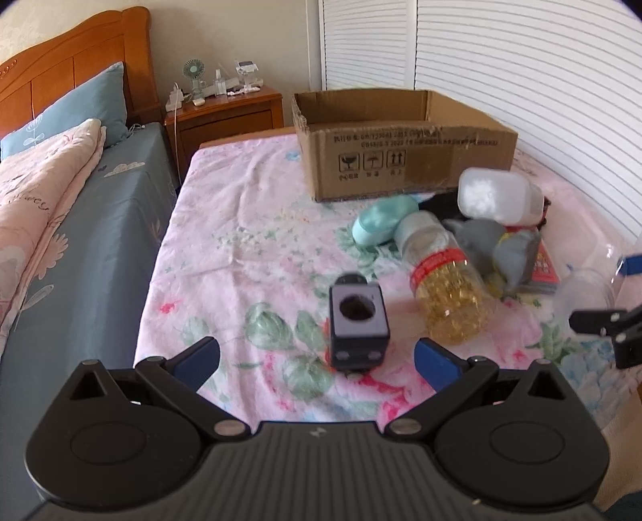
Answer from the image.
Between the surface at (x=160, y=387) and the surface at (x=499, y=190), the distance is 25.7 centimeters.
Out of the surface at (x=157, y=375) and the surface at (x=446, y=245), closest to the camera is the surface at (x=157, y=375).
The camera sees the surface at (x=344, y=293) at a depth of 15.2 centimeters.
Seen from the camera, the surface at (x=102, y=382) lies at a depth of 6.6 centimeters.
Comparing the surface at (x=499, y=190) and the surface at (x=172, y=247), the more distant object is the surface at (x=172, y=247).
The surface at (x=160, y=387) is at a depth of 7.3 centimeters.
